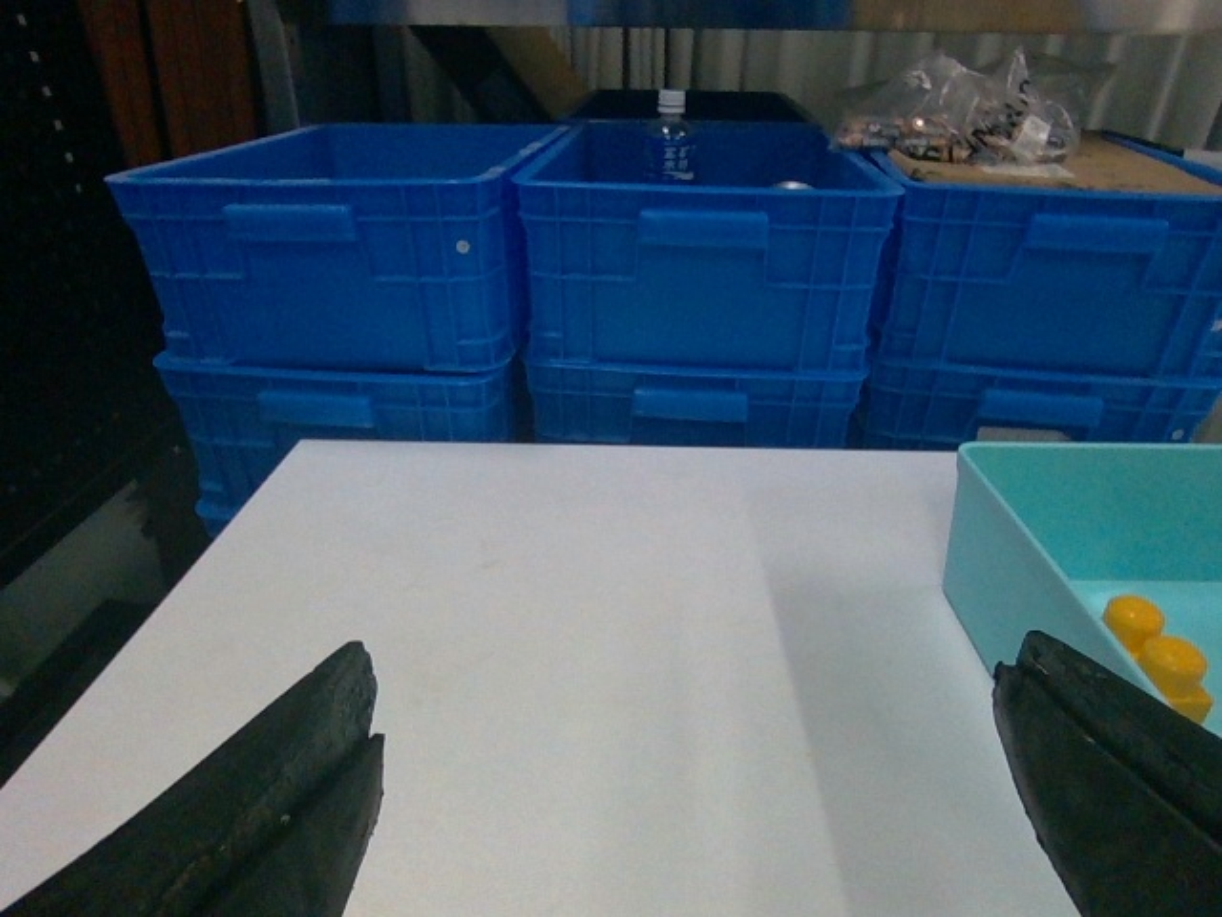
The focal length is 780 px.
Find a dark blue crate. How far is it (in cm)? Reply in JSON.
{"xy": [1020, 277], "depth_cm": 65.3}
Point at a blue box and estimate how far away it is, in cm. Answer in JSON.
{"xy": [732, 272], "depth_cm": 63.7}
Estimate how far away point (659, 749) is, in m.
0.388
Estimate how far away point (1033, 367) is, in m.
0.693
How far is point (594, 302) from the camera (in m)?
0.662
